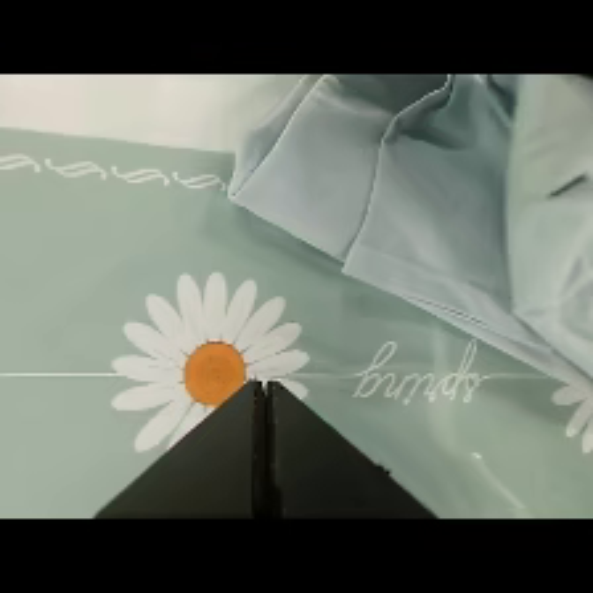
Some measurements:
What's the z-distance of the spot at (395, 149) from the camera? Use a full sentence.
The depth of the spot at (395, 149) is 406 millimetres.

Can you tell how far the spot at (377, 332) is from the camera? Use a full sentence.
The spot at (377, 332) has a depth from the camera of 410 millimetres.

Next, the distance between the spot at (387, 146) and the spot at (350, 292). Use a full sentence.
Measured point to point, the spot at (387, 146) and the spot at (350, 292) are 96 millimetres apart.

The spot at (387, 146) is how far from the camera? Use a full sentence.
The spot at (387, 146) lies at roughly 404 millimetres from the camera.

